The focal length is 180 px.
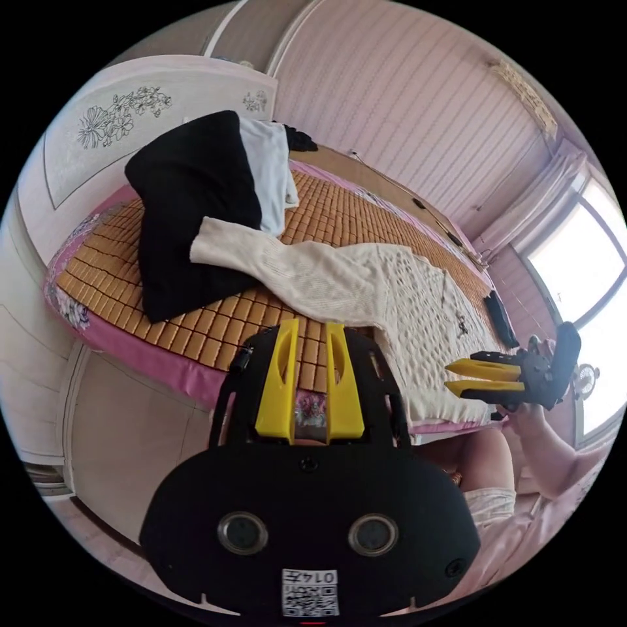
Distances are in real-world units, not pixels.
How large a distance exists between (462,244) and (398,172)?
933 mm

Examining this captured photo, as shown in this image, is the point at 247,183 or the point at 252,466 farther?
the point at 247,183

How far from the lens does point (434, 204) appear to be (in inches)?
58.60

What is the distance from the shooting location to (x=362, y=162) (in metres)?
1.253

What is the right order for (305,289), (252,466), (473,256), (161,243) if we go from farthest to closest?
(473,256) → (305,289) → (161,243) → (252,466)

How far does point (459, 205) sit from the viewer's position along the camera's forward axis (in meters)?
1.394

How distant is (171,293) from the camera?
224mm

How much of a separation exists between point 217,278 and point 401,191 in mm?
1578

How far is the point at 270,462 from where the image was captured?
0.046 m

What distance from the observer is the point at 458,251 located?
97.4cm

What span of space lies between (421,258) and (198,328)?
70.6 cm

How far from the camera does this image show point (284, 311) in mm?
302

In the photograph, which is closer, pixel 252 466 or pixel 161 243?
pixel 252 466

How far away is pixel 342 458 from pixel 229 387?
0.055 m

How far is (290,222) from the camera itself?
1.417 feet

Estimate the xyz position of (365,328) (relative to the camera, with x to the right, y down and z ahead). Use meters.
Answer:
(0.094, 0.017, 0.343)

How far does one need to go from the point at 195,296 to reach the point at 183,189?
0.556 ft

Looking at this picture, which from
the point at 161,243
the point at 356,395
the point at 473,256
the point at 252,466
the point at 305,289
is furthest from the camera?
the point at 473,256

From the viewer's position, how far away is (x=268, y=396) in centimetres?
7.2

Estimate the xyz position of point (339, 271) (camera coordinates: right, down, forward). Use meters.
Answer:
(0.050, -0.100, 0.374)

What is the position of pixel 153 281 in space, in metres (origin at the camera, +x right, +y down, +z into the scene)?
(-0.245, -0.058, 0.209)

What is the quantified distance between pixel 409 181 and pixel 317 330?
1964 mm
